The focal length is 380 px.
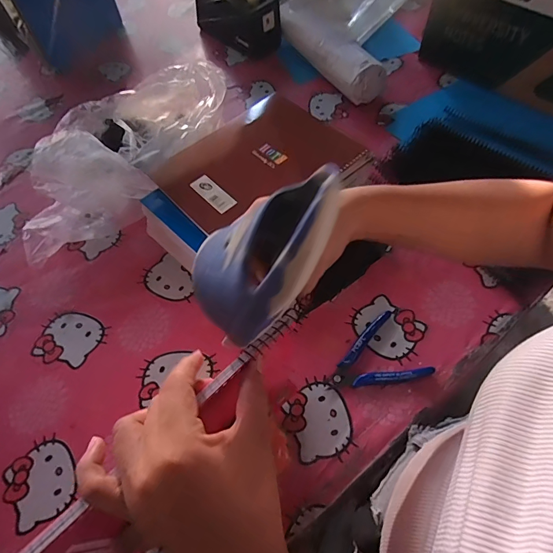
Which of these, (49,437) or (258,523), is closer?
(258,523)

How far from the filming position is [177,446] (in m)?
0.196

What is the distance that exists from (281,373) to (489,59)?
637 millimetres

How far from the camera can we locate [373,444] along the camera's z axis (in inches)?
16.23

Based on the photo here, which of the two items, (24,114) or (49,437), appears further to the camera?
(24,114)

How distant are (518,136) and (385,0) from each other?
1.892 feet

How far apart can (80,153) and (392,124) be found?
1.669ft

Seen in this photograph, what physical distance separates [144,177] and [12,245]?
246mm

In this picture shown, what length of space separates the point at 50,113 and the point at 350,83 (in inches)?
23.05

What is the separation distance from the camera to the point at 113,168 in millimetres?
535

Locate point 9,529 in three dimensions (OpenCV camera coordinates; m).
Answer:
(-0.274, 0.260, 0.393)

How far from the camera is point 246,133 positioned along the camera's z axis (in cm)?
56.2

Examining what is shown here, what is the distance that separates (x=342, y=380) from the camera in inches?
17.60

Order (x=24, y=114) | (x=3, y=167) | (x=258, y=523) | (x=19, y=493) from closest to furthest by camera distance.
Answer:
(x=258, y=523) < (x=19, y=493) < (x=3, y=167) < (x=24, y=114)

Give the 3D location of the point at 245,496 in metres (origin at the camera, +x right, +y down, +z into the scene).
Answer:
(-0.016, 0.113, 0.197)

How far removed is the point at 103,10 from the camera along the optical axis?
2.771 ft

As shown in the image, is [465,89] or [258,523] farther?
[465,89]

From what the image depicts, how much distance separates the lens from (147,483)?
19.2 cm

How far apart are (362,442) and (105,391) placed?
308 millimetres

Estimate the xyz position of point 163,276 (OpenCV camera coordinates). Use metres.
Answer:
(-0.159, 0.000, 0.543)

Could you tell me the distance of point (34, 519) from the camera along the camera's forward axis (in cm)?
39.8

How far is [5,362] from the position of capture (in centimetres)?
49.0

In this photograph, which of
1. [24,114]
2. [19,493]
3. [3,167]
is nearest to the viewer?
[19,493]
